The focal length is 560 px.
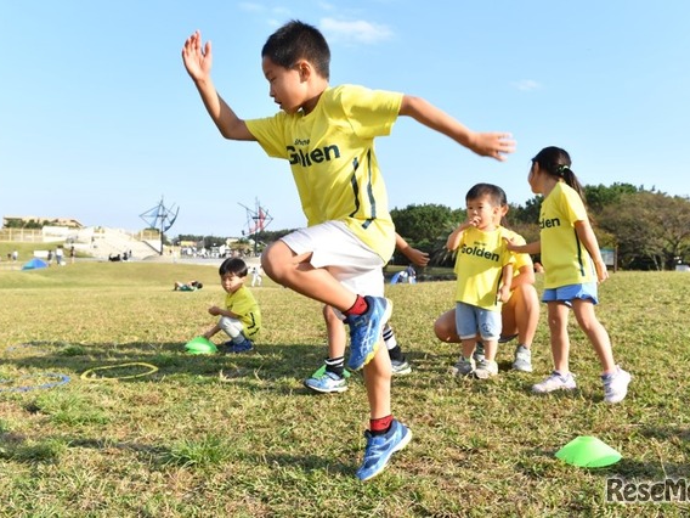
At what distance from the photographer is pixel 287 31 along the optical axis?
2.87m

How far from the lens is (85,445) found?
2804 mm

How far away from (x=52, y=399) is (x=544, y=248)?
3462 mm

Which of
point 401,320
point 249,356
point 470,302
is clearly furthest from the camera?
point 401,320

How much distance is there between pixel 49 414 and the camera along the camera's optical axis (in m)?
3.33

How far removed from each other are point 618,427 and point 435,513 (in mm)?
1439

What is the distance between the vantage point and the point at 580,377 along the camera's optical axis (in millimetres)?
4107

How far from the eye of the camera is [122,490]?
2286 mm

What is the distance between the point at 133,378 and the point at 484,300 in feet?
9.23

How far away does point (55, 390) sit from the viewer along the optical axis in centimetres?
387

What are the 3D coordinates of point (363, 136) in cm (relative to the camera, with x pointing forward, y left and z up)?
(279, -9, 61)

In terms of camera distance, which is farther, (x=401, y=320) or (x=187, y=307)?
(x=187, y=307)

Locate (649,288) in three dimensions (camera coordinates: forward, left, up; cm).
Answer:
(1098, -601, -59)

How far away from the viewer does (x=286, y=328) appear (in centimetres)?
739

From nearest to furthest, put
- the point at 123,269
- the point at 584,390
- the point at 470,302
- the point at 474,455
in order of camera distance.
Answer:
the point at 474,455
the point at 584,390
the point at 470,302
the point at 123,269

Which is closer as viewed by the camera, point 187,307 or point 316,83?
point 316,83

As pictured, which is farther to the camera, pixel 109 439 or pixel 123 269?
pixel 123 269

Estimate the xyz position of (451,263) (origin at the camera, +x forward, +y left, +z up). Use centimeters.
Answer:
(5674, -1080, -43)

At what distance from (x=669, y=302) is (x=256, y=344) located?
654 cm

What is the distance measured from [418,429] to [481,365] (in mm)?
1420

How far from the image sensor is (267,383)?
415cm

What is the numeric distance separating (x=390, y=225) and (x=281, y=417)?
51.1 inches

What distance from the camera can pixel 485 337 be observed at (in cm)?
447
